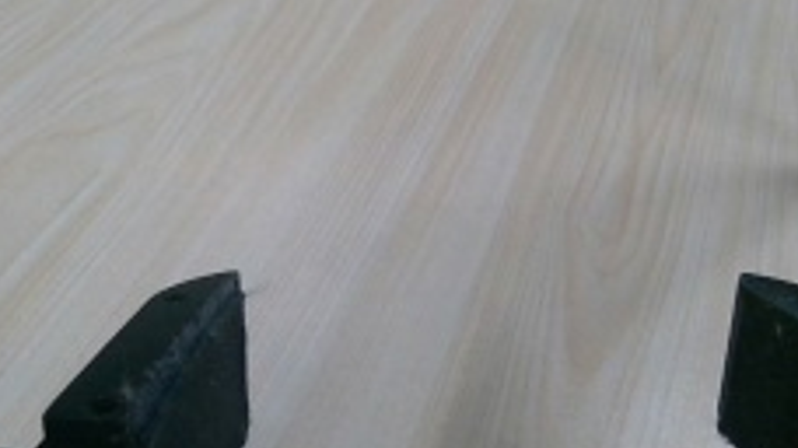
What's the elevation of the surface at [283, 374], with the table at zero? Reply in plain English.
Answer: Its height is 0.0 inches.
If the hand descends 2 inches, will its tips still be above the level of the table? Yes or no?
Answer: Yes
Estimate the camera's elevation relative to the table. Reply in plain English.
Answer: It's 6.8 inches up.
